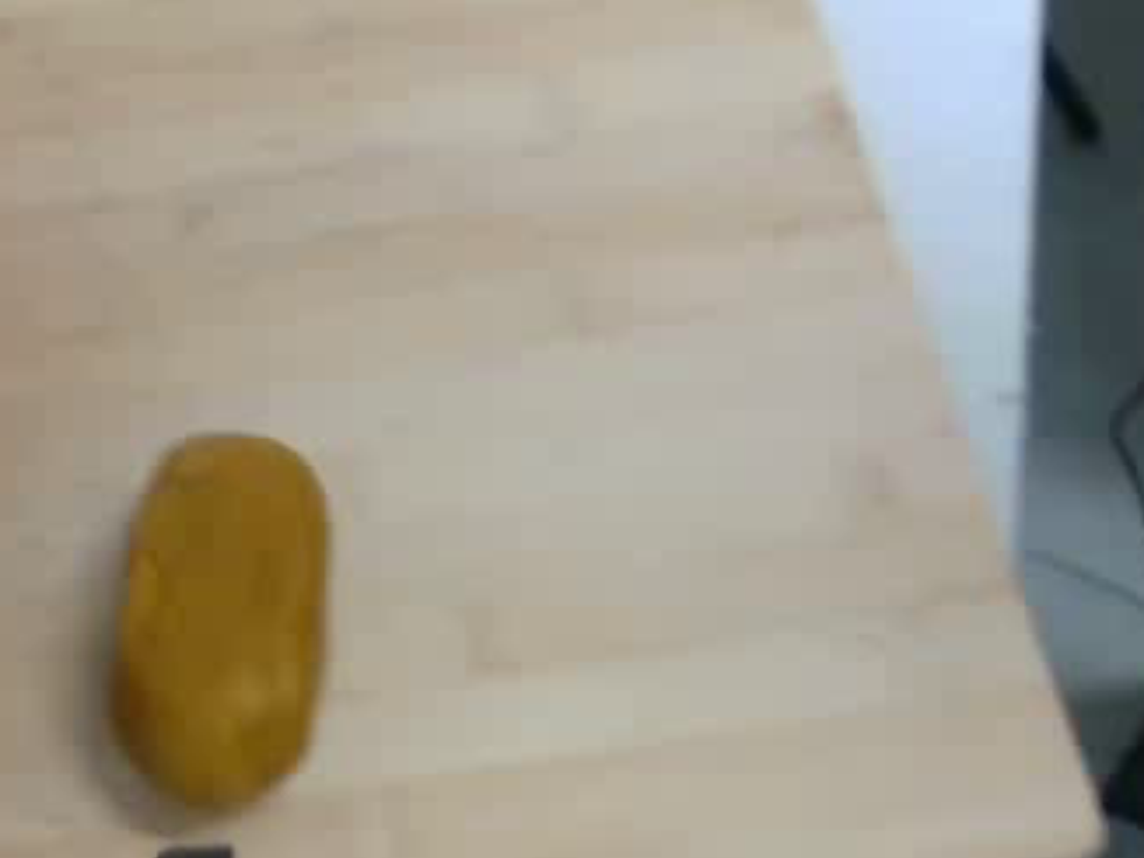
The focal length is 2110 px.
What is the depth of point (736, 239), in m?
0.593
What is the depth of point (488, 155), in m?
0.609
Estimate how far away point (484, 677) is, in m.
0.530
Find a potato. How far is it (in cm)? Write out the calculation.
Pixel: (218, 670)
Edges: (205, 807), (240, 434)
Apparent size = √((240 − 205)² + (807 − 434)²) = 375 px
True size ≈ 9.1 cm
Distance from the camera = focal length × true size ÷ apparent size = 2110 × 9.1 ÷ 375 = 51.2 cm
